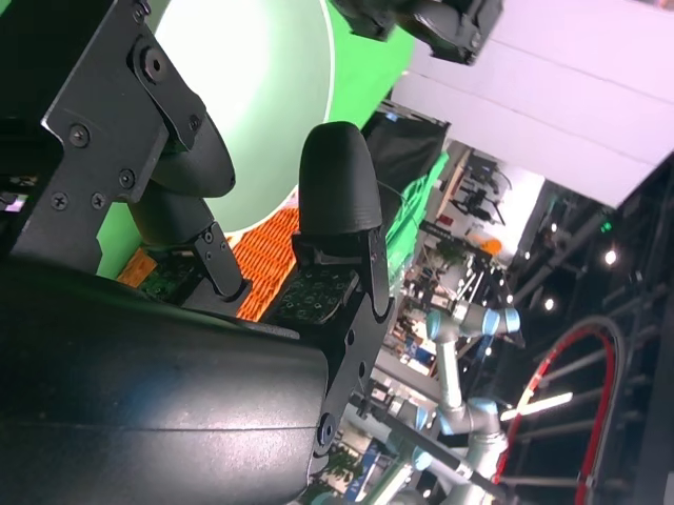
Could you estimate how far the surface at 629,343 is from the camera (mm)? around 3802 millimeters
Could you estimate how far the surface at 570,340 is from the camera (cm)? around 466.4 centimeters
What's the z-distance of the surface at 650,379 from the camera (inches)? around 137.0 inches
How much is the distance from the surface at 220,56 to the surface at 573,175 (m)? around 2.716 meters
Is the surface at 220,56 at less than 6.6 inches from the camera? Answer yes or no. no
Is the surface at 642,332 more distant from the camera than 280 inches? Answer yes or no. no
